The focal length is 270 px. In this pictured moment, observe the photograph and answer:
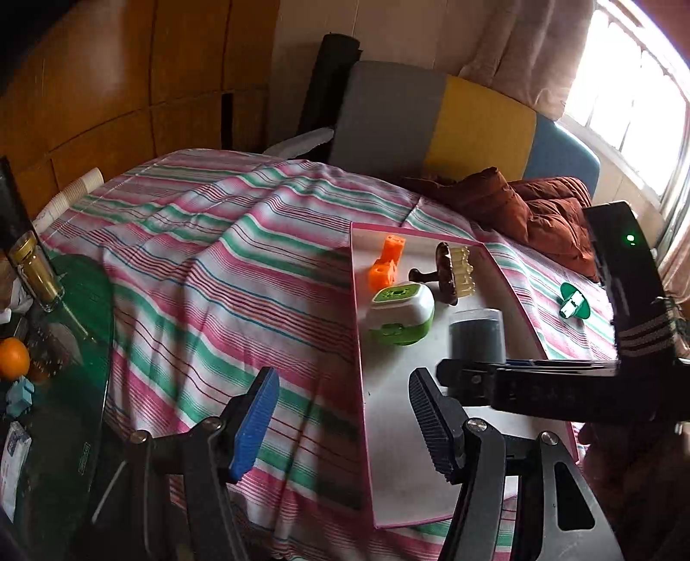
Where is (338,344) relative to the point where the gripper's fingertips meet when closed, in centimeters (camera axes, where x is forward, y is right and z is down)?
(9.4, -0.3, 0.1)

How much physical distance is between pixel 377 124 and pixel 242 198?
0.75 m

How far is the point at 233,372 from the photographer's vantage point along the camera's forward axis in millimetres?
190

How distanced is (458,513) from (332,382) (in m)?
0.16

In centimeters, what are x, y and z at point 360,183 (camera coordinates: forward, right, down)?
(46.7, 3.3, -22.5)

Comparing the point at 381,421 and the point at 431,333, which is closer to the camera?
the point at 381,421

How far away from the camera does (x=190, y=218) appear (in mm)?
333

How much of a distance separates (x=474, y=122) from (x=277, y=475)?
1.10 m

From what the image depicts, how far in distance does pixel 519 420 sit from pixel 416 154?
3.122 ft

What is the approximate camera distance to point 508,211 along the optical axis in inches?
15.54

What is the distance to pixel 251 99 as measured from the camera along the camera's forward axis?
3.109 feet

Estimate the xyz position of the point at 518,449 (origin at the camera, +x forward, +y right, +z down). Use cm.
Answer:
(6.2, 5.7, 4.7)

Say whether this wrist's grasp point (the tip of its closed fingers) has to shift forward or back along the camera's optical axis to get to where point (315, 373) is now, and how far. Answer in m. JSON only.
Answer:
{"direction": "forward", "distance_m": 0.070}

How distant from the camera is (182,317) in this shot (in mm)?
208

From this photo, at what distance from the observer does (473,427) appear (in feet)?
0.23

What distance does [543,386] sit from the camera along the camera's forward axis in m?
0.08

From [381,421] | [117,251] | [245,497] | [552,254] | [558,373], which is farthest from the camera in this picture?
[552,254]

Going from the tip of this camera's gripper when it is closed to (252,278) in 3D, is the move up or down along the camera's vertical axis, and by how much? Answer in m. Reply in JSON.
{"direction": "up", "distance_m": 0.059}

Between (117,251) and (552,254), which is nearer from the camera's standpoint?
(117,251)

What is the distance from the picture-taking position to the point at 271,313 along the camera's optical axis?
0.24 metres

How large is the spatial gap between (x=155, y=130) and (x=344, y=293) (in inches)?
35.91

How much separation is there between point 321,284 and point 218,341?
11.8 cm

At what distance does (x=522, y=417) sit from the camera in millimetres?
186

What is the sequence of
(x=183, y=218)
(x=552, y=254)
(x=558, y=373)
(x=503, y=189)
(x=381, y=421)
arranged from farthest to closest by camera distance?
(x=552, y=254)
(x=503, y=189)
(x=183, y=218)
(x=381, y=421)
(x=558, y=373)

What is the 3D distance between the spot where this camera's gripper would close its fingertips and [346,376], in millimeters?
73

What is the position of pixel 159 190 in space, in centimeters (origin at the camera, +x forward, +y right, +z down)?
(39.6, -36.1, -21.9)

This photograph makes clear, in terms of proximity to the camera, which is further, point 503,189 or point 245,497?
point 503,189
